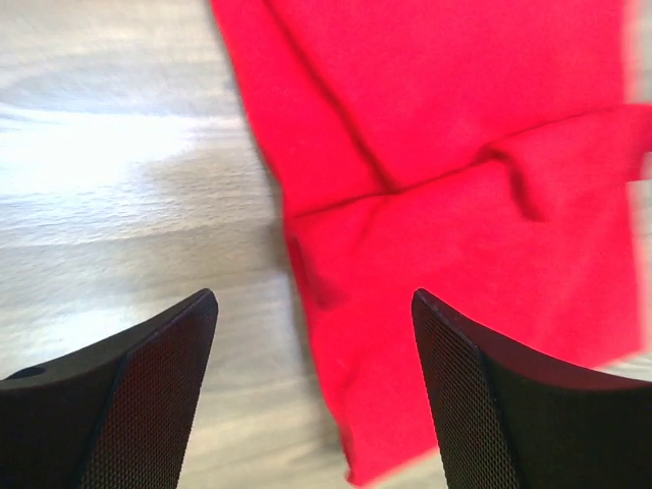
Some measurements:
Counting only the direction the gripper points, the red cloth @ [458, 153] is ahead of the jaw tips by 10.8 centimetres.
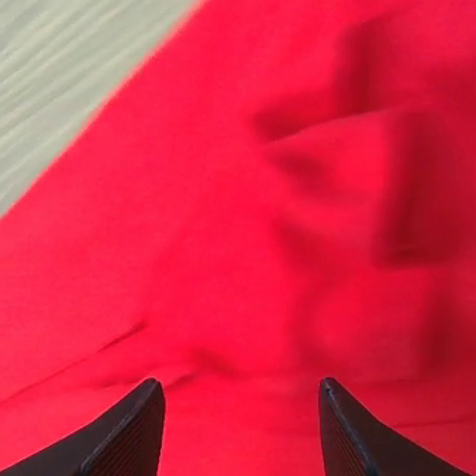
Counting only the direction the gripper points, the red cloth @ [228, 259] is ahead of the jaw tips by 9.2 centimetres.
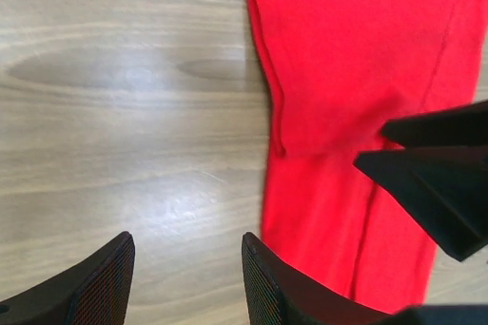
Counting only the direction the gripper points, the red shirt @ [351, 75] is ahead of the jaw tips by 17.4 centimetres.
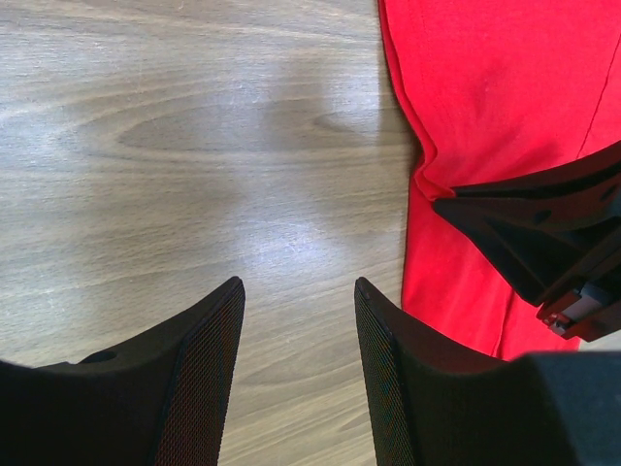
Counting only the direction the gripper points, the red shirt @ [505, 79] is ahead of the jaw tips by 15.8 centimetres.
